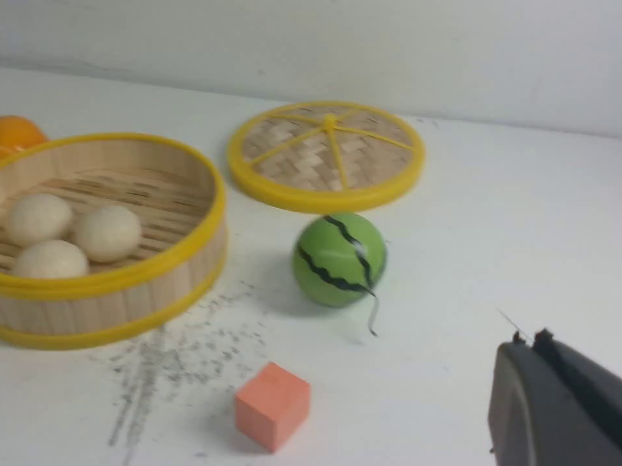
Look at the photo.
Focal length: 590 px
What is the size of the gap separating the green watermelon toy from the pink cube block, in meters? 0.080 metres
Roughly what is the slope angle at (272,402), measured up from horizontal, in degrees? 2°
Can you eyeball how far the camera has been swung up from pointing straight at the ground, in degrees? 53°
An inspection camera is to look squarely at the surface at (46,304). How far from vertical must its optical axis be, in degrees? 90°
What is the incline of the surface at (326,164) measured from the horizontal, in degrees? 13°
